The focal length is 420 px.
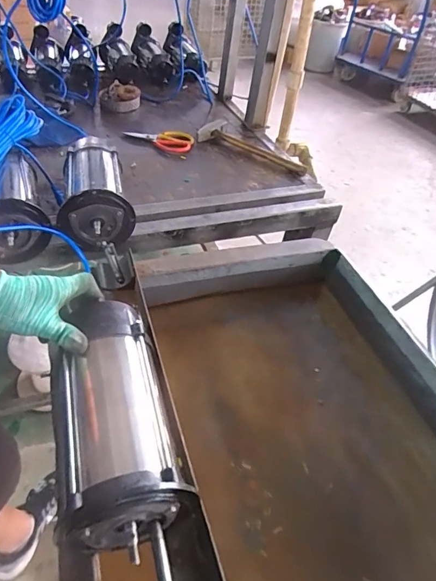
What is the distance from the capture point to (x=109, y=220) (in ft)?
2.456

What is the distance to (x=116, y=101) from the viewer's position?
1222mm

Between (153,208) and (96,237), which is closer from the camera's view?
(96,237)

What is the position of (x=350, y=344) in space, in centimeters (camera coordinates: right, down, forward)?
(24.7, 9.5, 86.9)

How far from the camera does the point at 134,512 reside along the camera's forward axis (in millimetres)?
421

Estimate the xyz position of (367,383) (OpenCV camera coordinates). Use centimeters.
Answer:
(26.2, 15.8, 82.9)

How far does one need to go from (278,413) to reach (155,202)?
0.488m

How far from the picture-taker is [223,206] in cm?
93.2

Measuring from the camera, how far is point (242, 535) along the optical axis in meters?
0.687

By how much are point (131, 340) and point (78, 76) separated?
124.5 cm

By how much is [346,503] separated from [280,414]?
0.154m

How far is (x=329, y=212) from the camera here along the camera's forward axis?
0.989m

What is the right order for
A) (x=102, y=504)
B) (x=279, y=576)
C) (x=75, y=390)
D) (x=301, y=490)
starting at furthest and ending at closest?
(x=301, y=490), (x=279, y=576), (x=75, y=390), (x=102, y=504)

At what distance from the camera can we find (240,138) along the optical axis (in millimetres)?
1155

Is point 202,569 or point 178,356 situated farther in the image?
point 178,356

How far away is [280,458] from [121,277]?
1.322 ft

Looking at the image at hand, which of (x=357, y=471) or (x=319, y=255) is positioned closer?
(x=357, y=471)

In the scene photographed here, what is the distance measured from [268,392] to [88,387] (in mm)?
410

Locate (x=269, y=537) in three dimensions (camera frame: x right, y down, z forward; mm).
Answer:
(68, 356, 697)

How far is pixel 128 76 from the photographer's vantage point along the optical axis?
1397mm

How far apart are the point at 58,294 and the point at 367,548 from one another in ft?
1.934

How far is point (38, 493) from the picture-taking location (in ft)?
3.739

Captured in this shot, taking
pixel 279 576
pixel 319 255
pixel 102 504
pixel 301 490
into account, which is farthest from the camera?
pixel 319 255
